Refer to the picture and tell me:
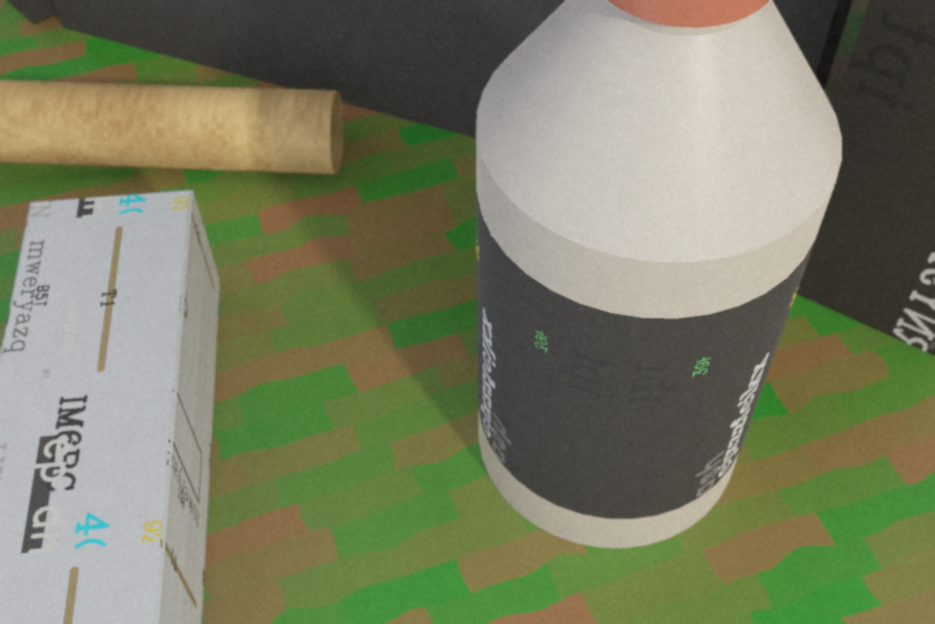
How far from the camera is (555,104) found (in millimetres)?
183

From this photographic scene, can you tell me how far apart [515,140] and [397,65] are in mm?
161

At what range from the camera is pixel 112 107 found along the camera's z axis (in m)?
0.326

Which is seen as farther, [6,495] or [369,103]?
[369,103]

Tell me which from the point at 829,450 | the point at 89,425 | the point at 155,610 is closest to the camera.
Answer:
the point at 155,610

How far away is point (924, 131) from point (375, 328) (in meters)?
0.148

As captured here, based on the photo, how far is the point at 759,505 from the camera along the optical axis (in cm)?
27.2

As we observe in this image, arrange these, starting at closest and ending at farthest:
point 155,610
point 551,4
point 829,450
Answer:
1. point 155,610
2. point 829,450
3. point 551,4

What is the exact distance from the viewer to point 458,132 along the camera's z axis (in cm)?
35.3

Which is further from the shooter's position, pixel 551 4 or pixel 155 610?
pixel 551 4

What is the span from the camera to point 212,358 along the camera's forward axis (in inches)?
11.62

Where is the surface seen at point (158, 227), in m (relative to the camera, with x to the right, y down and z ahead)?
(-0.078, -0.021, 0.278)

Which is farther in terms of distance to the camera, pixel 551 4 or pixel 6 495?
pixel 551 4

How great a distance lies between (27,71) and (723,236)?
0.919 ft

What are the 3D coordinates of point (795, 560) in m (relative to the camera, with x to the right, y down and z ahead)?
(0.078, 0.059, 0.263)

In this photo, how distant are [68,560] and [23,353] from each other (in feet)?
0.182

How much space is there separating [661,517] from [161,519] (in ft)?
0.366

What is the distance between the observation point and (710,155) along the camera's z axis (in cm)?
17.6

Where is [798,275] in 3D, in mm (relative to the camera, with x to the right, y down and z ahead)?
(61, -7, 205)

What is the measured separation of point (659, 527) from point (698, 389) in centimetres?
5.8

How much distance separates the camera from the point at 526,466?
0.825 feet

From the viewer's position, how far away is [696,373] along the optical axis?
0.209 m

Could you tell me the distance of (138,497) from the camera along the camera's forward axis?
0.231 metres
